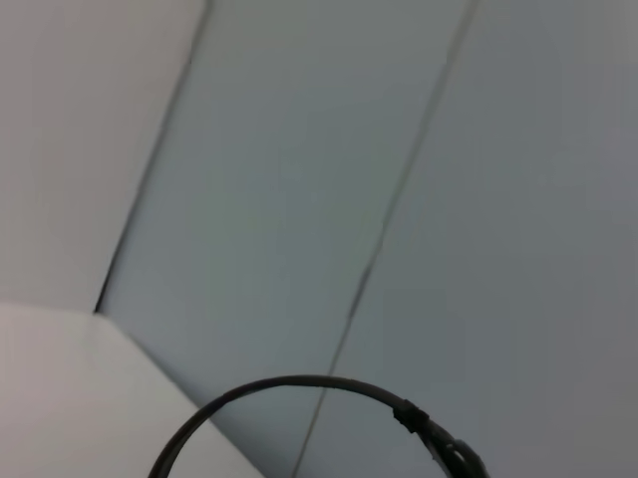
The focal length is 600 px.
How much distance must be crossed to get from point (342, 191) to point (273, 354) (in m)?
0.169

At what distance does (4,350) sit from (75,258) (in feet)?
0.587

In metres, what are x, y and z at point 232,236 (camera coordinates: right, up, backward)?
(-0.100, 0.004, -0.647)

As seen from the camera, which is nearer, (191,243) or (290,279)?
(290,279)

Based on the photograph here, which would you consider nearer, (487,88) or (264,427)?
(487,88)

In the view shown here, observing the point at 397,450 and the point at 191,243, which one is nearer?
the point at 397,450

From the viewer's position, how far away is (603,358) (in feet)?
1.203

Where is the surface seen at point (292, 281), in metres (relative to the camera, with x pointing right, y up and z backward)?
(-0.032, -0.039, -0.577)

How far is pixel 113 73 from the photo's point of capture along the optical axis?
0.703 metres

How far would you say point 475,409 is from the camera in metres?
0.424

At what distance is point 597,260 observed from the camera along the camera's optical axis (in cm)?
38.0

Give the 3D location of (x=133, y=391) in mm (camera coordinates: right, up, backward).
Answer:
(-192, -151, -606)

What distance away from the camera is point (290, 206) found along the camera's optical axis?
59.6 centimetres

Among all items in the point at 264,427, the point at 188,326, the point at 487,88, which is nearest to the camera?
the point at 487,88

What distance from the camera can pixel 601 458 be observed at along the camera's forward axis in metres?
0.357

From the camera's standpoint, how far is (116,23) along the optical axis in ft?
2.253

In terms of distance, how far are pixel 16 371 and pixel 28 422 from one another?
0.092 metres

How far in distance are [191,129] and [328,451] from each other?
16.28 inches

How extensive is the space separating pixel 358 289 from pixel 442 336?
9.5 cm

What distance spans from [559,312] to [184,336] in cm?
42.2

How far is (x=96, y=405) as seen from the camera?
55.1 centimetres

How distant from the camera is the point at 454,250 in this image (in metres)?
0.459

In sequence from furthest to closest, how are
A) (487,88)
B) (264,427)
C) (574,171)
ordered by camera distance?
(264,427) → (487,88) → (574,171)
